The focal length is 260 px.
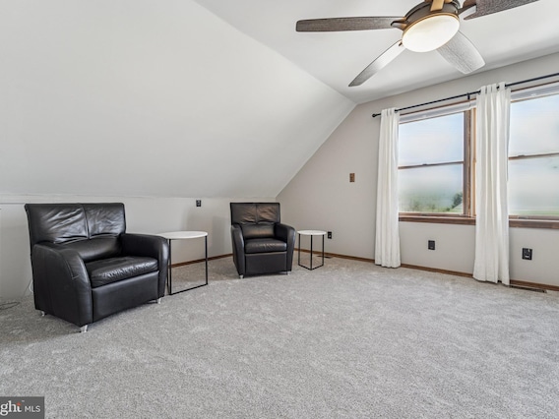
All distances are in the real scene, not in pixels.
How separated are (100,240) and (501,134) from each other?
4.47 meters

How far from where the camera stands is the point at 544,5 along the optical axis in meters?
1.96

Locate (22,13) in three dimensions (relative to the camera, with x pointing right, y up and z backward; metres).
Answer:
(-1.59, 1.22, -1.68)

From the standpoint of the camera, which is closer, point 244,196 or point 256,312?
point 256,312

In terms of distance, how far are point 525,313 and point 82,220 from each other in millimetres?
4132

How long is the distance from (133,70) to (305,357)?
2588 mm

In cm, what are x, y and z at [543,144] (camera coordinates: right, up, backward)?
(298, 74, -276)

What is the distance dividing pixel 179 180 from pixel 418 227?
136 inches

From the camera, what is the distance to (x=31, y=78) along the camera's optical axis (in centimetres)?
195

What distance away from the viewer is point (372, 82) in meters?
3.38

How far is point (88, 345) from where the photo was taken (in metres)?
1.78

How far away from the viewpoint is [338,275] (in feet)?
11.0

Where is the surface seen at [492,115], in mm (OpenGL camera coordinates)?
(2499, 1099, -2895)

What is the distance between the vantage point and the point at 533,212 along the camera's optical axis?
2.82 meters

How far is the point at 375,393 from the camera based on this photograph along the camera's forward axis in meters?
1.28

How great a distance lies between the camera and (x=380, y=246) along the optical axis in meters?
3.81

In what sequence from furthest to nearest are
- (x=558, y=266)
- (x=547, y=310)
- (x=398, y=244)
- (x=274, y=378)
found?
1. (x=398, y=244)
2. (x=558, y=266)
3. (x=547, y=310)
4. (x=274, y=378)

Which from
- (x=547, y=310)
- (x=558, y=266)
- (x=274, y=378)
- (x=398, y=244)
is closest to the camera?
(x=274, y=378)

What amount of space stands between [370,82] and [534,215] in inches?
99.4

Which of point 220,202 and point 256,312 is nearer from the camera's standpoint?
point 256,312

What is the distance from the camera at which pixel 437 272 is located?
3.40 m

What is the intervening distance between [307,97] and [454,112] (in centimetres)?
192
